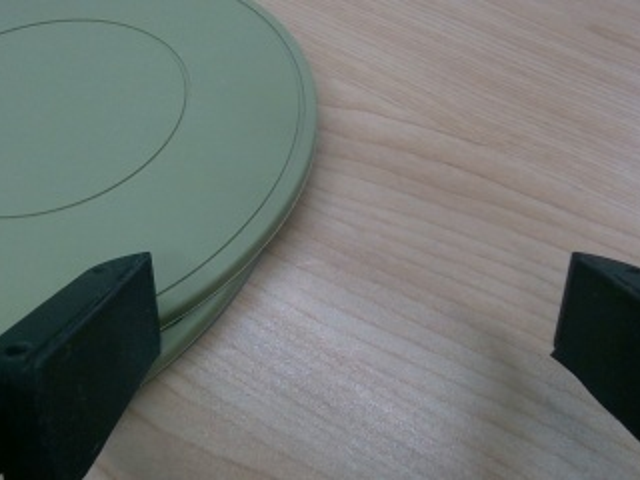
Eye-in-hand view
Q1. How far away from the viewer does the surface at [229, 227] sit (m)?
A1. Approximately 0.10 m.

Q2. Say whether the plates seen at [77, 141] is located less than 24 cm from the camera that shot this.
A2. Yep.

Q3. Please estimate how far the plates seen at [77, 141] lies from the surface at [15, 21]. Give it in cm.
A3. Approximately 7 cm.

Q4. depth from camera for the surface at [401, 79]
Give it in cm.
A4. Approximately 16 cm.

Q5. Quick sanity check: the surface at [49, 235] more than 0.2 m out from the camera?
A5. Nope.

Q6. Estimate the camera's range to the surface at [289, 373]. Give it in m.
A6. Approximately 0.11 m.

